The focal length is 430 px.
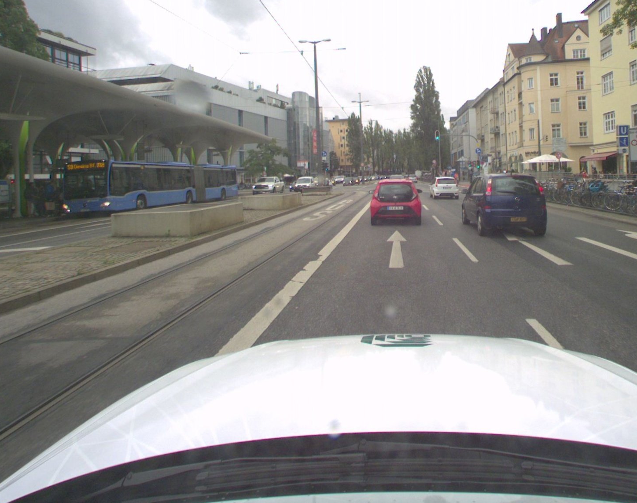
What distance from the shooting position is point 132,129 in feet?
112

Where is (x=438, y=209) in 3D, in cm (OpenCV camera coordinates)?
(553, -186, 1888)

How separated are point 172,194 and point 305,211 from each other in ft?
41.4

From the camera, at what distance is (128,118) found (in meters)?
32.1

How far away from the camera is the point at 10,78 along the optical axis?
68.6 ft

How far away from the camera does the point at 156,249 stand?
9766mm

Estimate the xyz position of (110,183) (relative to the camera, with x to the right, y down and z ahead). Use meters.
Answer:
(-10.73, -3.73, 24.56)

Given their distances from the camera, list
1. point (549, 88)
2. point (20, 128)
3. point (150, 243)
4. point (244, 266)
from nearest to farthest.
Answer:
1. point (244, 266)
2. point (150, 243)
3. point (20, 128)
4. point (549, 88)

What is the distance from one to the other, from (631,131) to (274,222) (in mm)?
17238

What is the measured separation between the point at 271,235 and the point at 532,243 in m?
6.67

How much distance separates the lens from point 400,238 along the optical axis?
10465mm

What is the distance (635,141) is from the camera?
17.8 metres

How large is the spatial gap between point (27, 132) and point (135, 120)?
705 centimetres

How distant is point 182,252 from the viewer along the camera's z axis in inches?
392

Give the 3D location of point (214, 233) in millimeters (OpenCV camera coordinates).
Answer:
(-2655, -550, 12136)

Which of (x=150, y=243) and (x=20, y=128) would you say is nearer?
(x=150, y=243)

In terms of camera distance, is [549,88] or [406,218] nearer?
[406,218]

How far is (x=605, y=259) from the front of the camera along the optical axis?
23.0 feet

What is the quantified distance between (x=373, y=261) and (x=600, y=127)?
41.4 m

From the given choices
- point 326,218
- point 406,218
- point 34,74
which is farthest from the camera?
point 34,74

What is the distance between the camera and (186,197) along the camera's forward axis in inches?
1243

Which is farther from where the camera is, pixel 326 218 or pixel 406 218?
pixel 326 218

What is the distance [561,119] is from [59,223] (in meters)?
60.5
